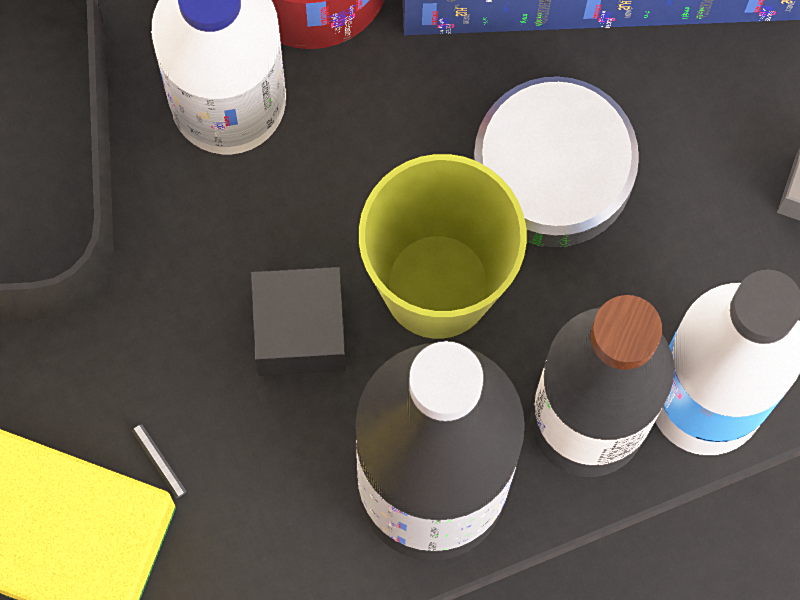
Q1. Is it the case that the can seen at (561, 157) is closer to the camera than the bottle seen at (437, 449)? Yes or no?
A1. No

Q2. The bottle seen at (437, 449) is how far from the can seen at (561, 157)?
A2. Approximately 0.28 m

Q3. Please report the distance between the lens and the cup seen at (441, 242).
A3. Approximately 1.46 m

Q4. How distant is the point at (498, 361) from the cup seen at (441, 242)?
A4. Approximately 0.07 m

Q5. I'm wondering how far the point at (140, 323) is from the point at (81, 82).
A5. Approximately 0.13 m

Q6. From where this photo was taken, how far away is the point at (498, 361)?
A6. Approximately 1.45 m

